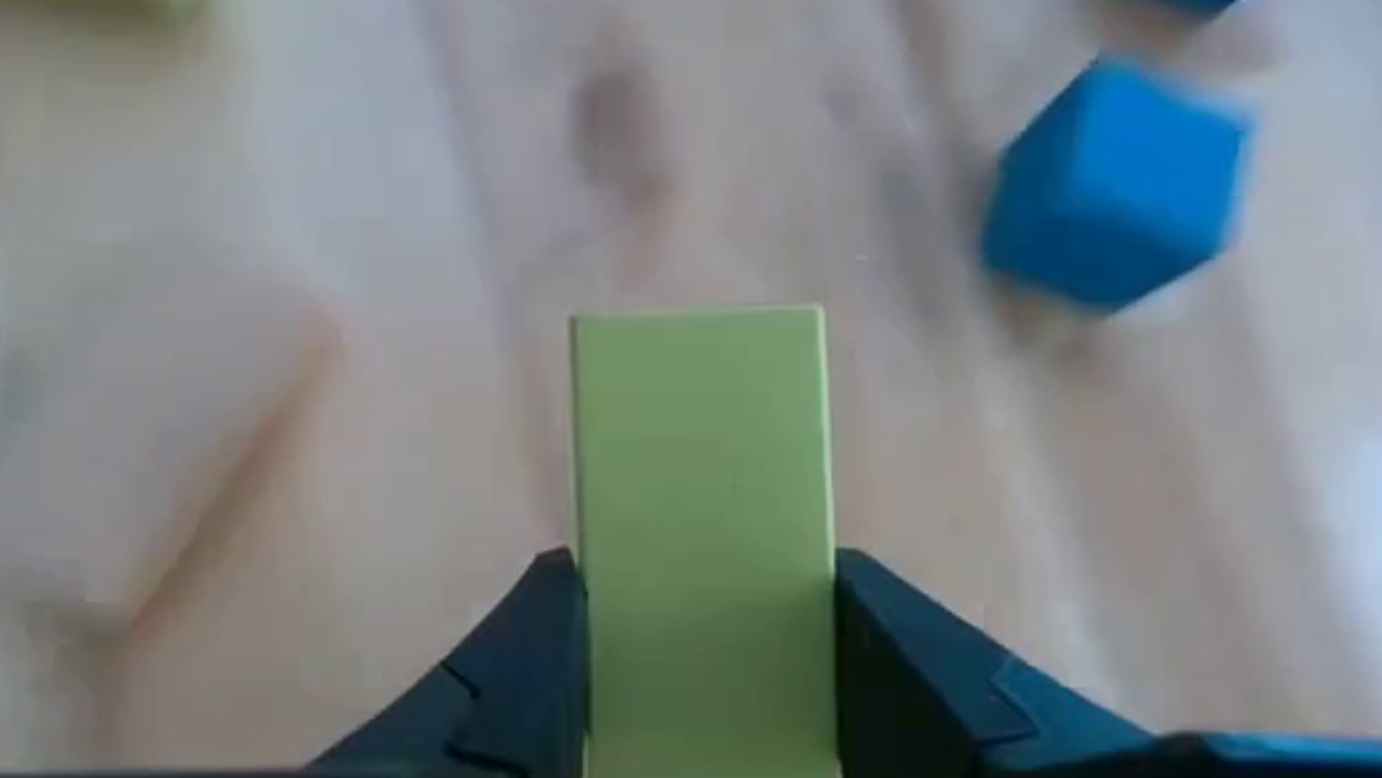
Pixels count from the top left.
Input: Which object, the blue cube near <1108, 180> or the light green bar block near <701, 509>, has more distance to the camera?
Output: The blue cube is more distant.
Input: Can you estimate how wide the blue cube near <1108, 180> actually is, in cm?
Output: 4.1 centimetres or so.
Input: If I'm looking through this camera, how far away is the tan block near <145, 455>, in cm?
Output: About 15.0 centimetres from the camera.
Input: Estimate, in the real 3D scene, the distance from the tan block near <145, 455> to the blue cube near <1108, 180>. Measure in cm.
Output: Just about 17.2 centimetres.
